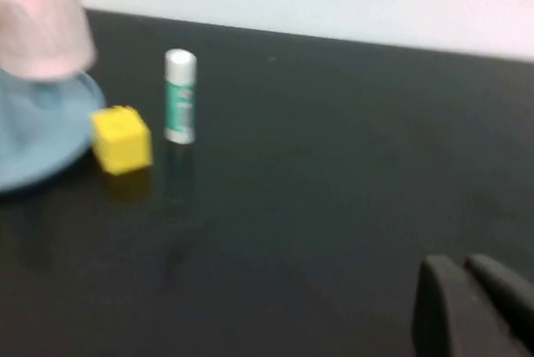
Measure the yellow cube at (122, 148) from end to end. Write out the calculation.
Physical span ~ 4.8 cm
Opposite edges: (119, 105), (124, 174)
Apparent span = sqrt((124 - 119)**2 + (174 - 105)**2) = 69 px
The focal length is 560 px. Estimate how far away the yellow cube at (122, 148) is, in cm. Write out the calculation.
Distance from the camera = focal length * physical span / apparent span = 560 * 4.8 / 69 = 39.0 cm
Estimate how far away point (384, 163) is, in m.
0.421
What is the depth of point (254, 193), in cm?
38.5
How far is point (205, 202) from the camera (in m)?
0.374
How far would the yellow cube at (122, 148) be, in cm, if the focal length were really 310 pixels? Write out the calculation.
Distance from the camera = focal length * physical span / apparent span = 310 * 4.8 / 69 = 21.6 cm
